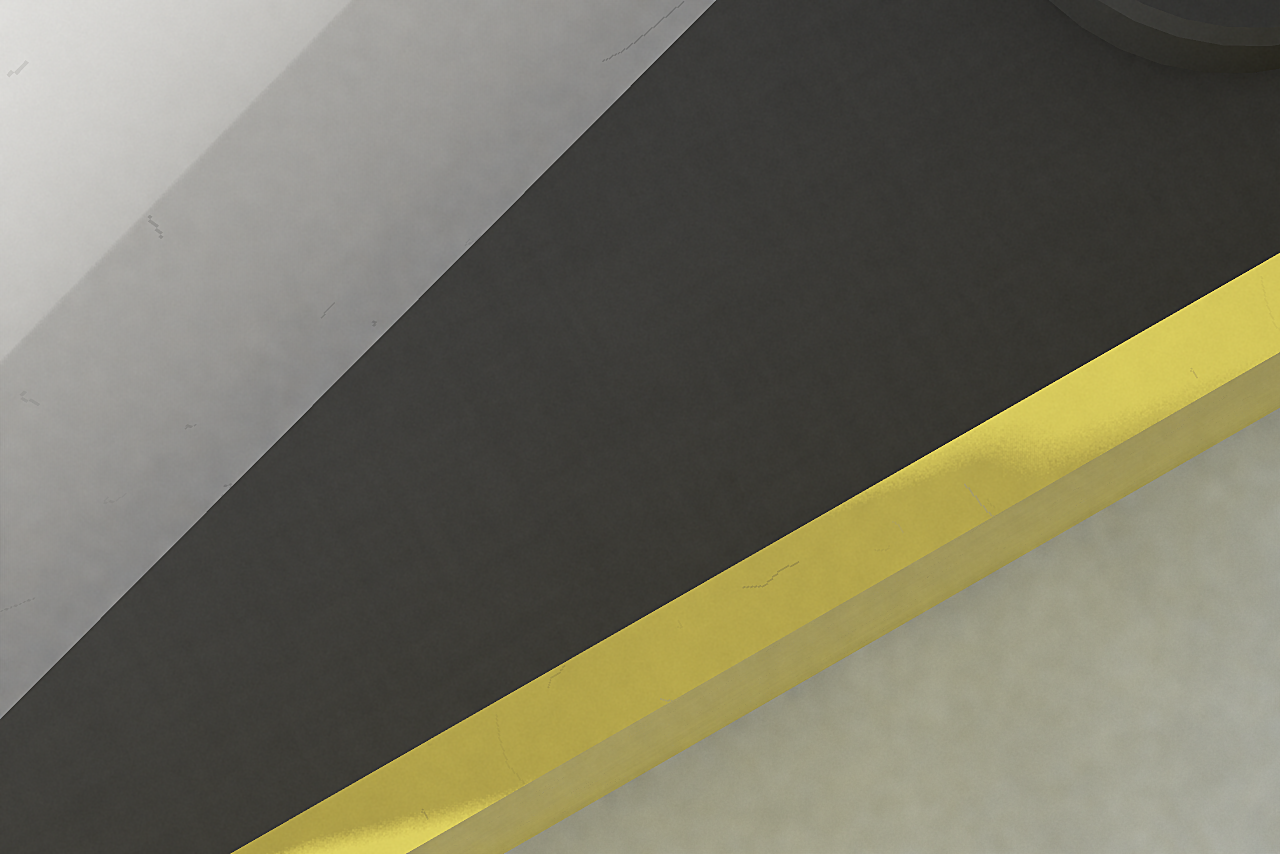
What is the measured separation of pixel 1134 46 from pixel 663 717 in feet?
0.764

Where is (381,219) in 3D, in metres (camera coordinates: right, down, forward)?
(-0.024, -0.019, 0.228)

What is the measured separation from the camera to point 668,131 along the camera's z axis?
2.346 feet

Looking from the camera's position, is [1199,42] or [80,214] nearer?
[80,214]

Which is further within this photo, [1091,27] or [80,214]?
[1091,27]

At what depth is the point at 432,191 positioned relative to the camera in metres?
0.231

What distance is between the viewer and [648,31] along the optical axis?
0.774ft

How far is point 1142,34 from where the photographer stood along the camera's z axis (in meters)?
0.690

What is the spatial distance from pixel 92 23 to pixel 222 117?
0.013 meters

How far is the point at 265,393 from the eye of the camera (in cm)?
23.9

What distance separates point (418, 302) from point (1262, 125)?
0.806ft

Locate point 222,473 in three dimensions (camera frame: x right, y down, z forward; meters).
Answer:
(-0.041, 0.005, 0.245)

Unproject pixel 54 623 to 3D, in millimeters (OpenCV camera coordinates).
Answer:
(-58, 19, 245)

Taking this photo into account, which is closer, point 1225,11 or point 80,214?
point 80,214

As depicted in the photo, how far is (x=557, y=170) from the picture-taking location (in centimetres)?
71.5

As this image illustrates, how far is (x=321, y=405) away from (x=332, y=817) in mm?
168

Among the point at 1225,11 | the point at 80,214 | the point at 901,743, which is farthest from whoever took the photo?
the point at 901,743

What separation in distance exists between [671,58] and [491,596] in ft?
0.535

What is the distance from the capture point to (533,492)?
70.3 centimetres

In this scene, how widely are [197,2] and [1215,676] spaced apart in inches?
45.42

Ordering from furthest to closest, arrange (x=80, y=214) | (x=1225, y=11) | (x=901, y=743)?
(x=901, y=743) → (x=1225, y=11) → (x=80, y=214)

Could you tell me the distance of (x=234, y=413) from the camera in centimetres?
23.7

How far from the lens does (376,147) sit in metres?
0.223
